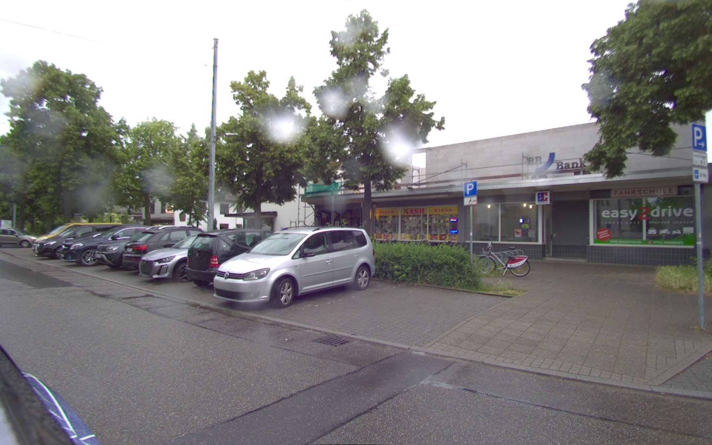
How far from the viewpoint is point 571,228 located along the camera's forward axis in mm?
18890

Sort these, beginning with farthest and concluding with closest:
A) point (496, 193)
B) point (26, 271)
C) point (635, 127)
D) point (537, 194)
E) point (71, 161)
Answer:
1. point (71, 161)
2. point (496, 193)
3. point (537, 194)
4. point (26, 271)
5. point (635, 127)

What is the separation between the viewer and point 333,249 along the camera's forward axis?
8812mm

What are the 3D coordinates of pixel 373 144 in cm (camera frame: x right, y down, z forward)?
(101, -328, 1633)

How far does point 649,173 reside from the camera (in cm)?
1460

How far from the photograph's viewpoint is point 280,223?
36819 millimetres

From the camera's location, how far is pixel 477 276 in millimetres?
9980

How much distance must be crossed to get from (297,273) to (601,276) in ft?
33.9

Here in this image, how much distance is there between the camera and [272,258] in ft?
25.1

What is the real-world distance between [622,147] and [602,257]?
8.09 metres

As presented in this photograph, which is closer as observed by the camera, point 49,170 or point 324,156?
point 324,156

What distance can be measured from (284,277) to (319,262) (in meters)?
0.91

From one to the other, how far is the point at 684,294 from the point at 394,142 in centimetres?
1023

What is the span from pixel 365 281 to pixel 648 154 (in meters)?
14.1

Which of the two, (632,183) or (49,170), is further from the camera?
(49,170)

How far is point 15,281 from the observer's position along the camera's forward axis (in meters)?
11.2

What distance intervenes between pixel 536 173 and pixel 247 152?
49.0 feet

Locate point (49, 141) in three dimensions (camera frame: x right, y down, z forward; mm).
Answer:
(-21204, -5468, 26106)

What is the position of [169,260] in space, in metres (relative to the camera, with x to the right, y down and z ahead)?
(-5.30, 1.12, 10.83)

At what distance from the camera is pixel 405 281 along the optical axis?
10568 millimetres

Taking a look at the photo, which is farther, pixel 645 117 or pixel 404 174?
pixel 404 174

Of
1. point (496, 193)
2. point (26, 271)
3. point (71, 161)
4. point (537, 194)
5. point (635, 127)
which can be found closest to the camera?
point (635, 127)

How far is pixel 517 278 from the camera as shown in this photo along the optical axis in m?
11.9
